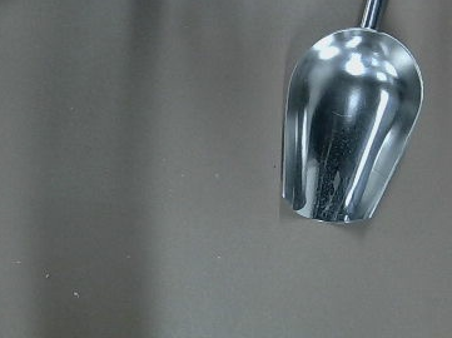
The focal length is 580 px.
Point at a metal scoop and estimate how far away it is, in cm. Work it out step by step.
Location: (354, 94)
Opposite edges: (316, 43), (422, 84)
Apparent size = √((422 − 316)² + (84 − 43)²) = 114 px
Real size ≈ 8.4 cm
Depth = focal length × real size / apparent size = 580 × 8.4 / 114 = 42.7 cm
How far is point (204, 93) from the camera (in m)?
0.459
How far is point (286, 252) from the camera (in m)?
0.457
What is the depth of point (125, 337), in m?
0.452
